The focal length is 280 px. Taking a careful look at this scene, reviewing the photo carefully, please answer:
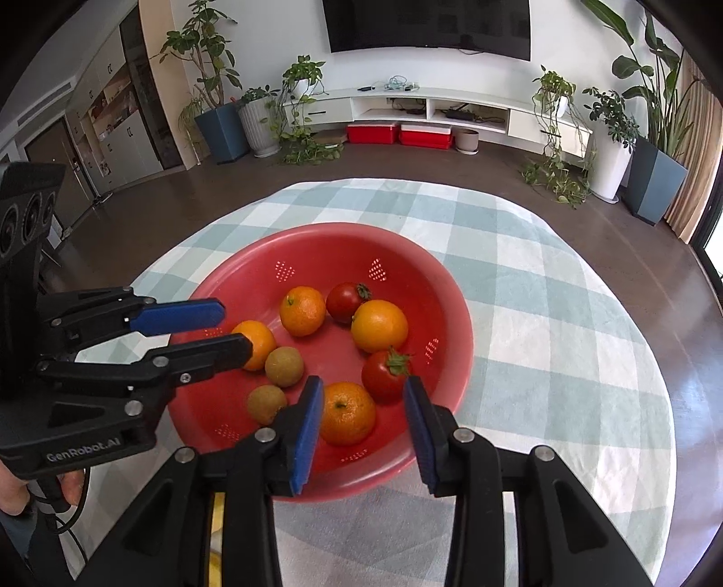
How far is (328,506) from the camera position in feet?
0.446

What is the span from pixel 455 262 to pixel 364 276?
96 millimetres

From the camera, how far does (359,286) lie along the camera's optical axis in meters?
0.206

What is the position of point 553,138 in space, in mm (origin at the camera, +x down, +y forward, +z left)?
(-1019, 1073, -1108)

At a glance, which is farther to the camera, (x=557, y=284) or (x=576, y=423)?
(x=557, y=284)

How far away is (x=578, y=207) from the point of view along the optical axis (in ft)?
3.692

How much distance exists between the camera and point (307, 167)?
1.587 metres

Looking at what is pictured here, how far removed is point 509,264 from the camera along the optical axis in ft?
0.790

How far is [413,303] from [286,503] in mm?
155

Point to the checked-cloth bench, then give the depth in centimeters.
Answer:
(542,316), 20.0 centimeters

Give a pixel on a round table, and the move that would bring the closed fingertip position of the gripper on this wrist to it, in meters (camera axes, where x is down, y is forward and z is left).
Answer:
[565, 361], offset (0.001, 0.044, -0.159)

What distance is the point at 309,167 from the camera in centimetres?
158.2

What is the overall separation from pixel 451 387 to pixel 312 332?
11.6 centimetres

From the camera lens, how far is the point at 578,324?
0.624 feet

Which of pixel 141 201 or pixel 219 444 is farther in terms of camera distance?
pixel 141 201

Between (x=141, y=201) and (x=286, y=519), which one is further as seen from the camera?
(x=141, y=201)

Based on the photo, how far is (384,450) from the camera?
0.361 feet

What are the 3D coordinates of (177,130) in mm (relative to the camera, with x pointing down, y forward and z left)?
(-1848, 1855, 1848)

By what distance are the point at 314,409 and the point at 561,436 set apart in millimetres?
170
